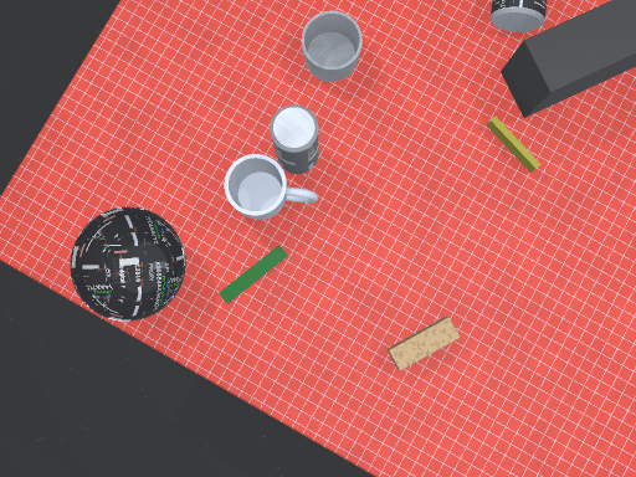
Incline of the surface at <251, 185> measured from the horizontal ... 0°
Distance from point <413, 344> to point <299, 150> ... 10.6 in
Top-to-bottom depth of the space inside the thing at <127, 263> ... 2.5 in
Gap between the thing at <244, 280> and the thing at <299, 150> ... 3.6 in
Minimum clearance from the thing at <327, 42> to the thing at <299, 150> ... 2.8 in
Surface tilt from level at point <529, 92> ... 90°
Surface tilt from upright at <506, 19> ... 0°
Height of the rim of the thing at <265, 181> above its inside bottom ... 2.7 in
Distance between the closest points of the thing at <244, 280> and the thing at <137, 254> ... 2.1 in
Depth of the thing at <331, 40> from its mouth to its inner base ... 2.0 in
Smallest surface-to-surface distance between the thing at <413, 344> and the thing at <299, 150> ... 9.5 in
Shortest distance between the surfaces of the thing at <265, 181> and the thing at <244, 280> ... 1.4 in
